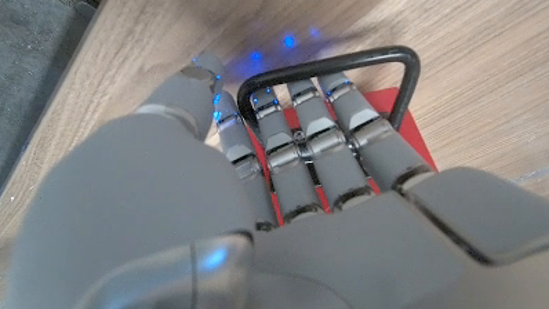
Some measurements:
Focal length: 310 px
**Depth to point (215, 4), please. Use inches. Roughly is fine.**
approximately 6in

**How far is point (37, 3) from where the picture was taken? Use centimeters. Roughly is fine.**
approximately 92cm

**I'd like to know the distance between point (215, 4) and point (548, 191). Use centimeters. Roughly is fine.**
approximately 53cm

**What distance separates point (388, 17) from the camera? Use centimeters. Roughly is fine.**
approximately 18cm

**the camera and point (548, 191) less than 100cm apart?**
yep

